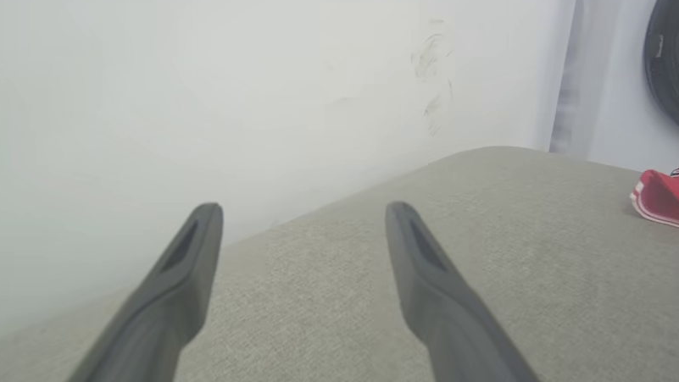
**please estimate depth for the white wall at (117, 63)
(in millimeters)**
407

